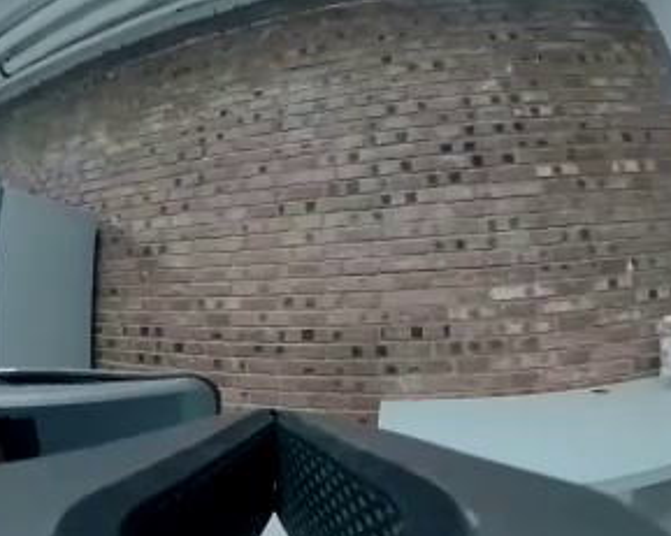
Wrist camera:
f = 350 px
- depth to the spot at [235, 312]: 1.303 meters
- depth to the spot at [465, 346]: 1.172 meters
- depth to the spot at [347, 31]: 1.340 meters
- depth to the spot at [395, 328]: 1.213 meters
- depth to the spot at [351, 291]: 1.246 meters
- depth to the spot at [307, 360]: 1.246 meters
